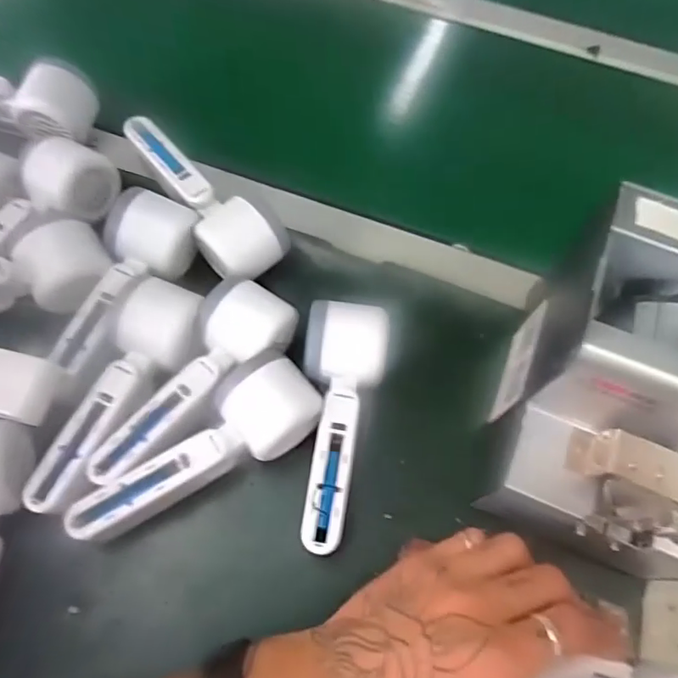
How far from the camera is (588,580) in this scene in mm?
368

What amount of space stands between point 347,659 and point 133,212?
315 millimetres

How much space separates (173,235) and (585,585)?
0.378 m

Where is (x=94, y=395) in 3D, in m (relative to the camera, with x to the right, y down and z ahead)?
(-0.158, 0.036, 0.347)

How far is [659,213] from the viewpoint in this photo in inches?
11.84

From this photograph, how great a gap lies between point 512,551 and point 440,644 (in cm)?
6.7

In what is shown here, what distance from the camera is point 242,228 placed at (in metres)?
0.394

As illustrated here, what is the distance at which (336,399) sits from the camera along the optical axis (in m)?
0.357

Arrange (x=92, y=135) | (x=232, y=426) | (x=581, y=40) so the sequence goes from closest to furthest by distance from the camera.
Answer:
1. (x=232, y=426)
2. (x=92, y=135)
3. (x=581, y=40)

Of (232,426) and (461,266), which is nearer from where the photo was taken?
(232,426)

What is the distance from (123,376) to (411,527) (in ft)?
0.731

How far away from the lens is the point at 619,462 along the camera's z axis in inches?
11.26

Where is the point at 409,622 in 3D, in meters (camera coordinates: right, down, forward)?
(0.034, 0.138, 0.264)

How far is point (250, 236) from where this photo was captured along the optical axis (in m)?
0.394

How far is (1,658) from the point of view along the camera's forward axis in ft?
1.046

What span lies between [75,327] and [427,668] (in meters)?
0.297

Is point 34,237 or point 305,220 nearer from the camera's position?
point 34,237

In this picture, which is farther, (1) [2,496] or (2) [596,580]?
(2) [596,580]

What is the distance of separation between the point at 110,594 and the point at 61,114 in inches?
14.69

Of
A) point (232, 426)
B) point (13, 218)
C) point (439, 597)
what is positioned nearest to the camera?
point (439, 597)

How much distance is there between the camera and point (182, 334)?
372mm

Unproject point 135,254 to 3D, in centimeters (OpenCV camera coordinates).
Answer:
(-14.8, -6.1, 39.2)

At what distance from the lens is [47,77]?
1.445 feet
